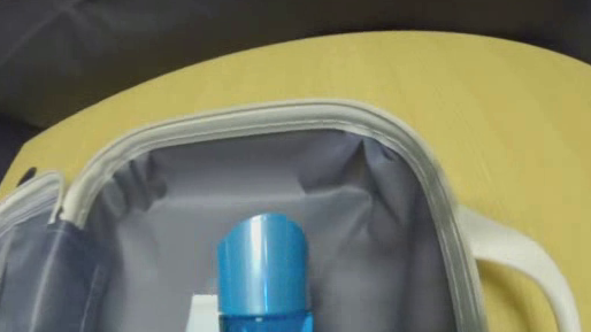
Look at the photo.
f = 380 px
**Question:** How much deeper does the spot at pixel (119, 77) sit in the image than the spot at pixel (507, 313)? Give it in m.
**Answer:** 0.380m

**Question:** Is the spot at pixel (110, 261) nearer to the camera than the spot at pixel (285, 246), or the other way round?
**Answer:** The spot at pixel (285, 246)

**Question:** Quick one: depth of the spot at pixel (403, 67)? Give it in m.
**Answer:** 0.392m

